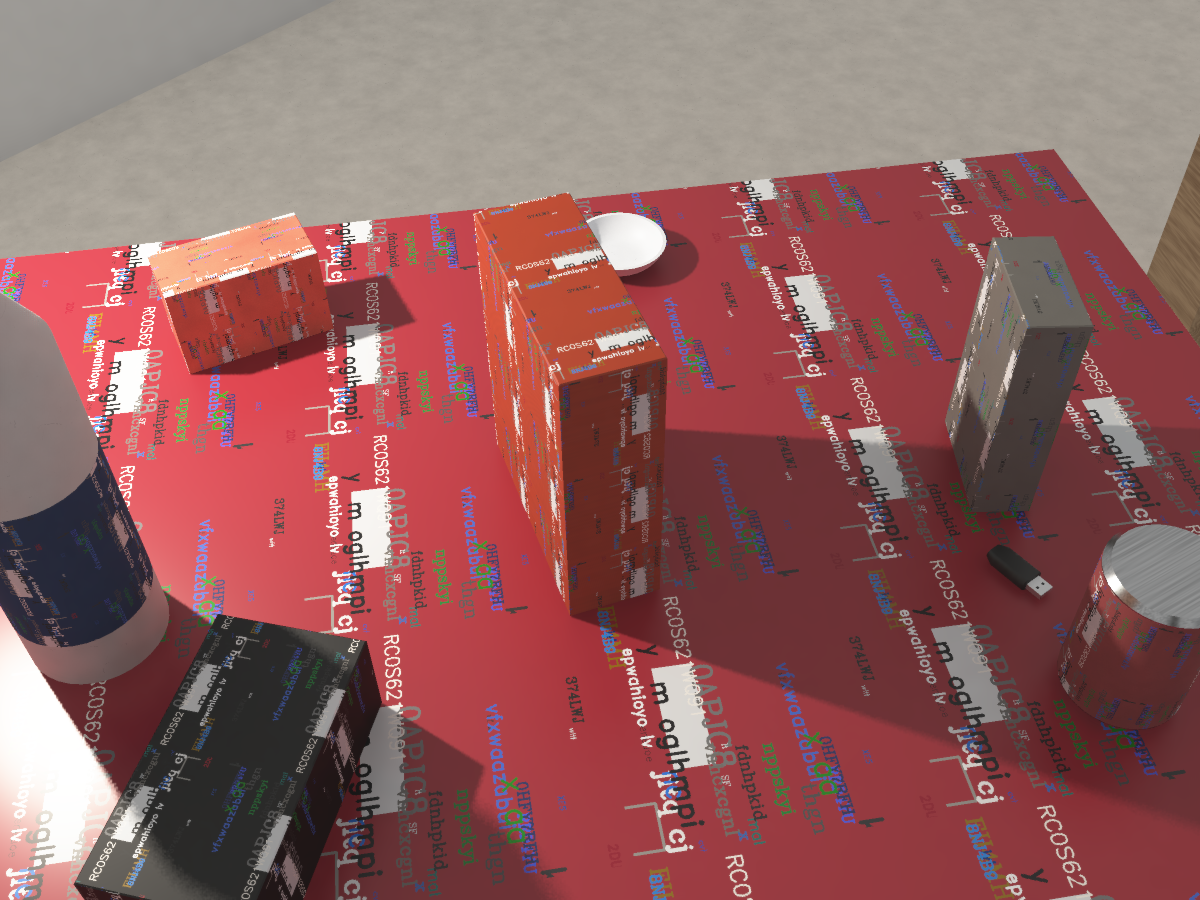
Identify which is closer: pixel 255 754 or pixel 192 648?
pixel 255 754

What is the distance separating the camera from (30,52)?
282.3 centimetres

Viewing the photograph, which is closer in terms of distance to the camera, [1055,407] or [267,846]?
[267,846]

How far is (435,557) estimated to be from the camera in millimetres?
855

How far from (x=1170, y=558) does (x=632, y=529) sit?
0.307 meters

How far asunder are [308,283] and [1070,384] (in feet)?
1.837

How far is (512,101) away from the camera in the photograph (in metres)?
3.042

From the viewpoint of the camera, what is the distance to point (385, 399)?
962 mm

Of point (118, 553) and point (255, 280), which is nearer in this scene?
point (118, 553)

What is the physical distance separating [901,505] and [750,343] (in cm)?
19.4

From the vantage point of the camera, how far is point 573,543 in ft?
2.520

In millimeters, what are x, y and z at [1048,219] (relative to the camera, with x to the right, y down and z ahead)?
(394, -202, 1109)

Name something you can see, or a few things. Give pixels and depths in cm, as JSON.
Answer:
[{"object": "box", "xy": [242, 291], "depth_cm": 95.6}]

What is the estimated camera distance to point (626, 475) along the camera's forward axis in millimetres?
741

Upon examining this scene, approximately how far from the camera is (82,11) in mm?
2871

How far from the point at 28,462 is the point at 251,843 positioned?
228 mm

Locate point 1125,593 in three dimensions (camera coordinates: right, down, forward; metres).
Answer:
(0.287, 0.078, 0.691)

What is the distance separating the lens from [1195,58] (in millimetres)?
3140
